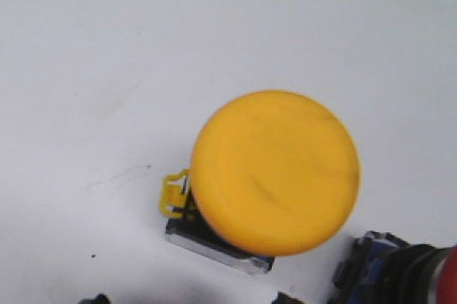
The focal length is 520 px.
How far into the scene is the yellow button at 276,170, counting from the camera in cm? -> 11.3 cm
will need to grip the yellow button at 276,170, how wide is it
(in cm) -> 3.7 cm
